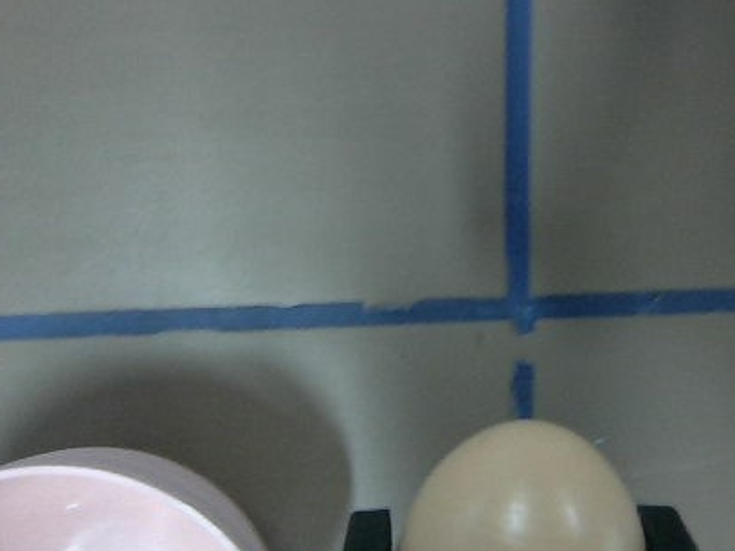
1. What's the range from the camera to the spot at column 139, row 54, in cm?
approx. 32.0 cm
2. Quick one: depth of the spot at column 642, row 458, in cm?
approx. 33.9 cm
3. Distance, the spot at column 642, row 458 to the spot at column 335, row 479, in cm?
approx. 12.7 cm
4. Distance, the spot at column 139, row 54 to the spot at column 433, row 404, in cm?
approx. 17.6 cm
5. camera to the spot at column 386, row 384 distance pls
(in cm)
approx. 33.8 cm
